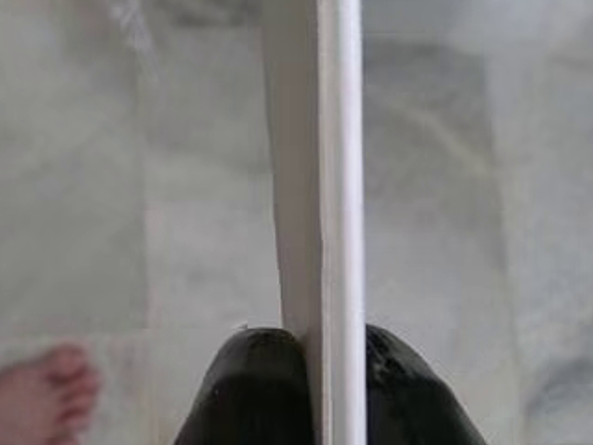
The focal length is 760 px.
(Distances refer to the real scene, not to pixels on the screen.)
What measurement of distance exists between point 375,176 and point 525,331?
19.0 cm

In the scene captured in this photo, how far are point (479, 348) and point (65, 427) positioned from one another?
370 mm

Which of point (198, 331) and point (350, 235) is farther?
point (198, 331)

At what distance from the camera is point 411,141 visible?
69.3 centimetres

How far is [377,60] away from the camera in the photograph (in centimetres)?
70.9

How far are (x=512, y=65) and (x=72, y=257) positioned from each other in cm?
43.8

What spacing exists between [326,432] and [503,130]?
66.4 centimetres

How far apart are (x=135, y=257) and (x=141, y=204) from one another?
0.050 meters

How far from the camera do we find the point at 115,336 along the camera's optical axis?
669 millimetres

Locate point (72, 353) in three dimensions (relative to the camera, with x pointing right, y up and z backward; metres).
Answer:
(-0.201, -0.118, -0.656)

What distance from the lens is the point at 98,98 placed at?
2.335 ft

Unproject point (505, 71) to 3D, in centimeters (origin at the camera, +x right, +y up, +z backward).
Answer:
(18.8, 13.6, -70.6)

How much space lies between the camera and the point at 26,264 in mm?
687

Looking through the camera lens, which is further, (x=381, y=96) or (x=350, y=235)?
(x=381, y=96)

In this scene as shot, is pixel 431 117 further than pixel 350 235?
Yes

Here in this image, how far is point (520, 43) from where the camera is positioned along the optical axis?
71.1 cm

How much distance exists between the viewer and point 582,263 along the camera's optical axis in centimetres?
67.2

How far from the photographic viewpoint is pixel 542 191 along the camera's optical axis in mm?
684

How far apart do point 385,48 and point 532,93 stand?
139mm

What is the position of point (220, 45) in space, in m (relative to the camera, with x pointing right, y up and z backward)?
(-0.072, 0.165, -0.718)

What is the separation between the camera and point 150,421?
65.3 centimetres
